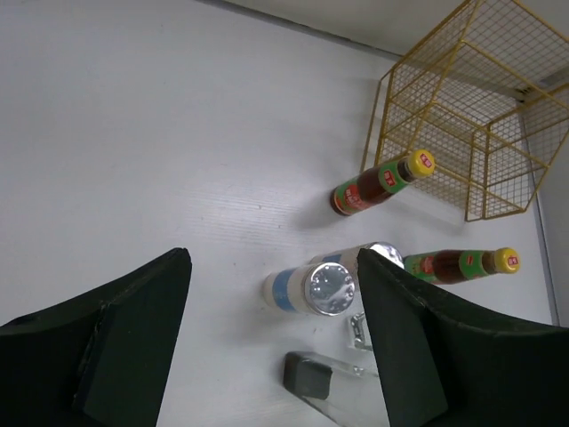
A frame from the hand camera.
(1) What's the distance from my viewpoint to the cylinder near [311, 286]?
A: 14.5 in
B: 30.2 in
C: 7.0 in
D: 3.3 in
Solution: A
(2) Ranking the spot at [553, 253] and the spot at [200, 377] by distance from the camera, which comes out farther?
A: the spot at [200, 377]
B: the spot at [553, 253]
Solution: B
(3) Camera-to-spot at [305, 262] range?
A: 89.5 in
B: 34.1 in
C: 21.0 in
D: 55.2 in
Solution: C
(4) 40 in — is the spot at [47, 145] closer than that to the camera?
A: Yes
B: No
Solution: A
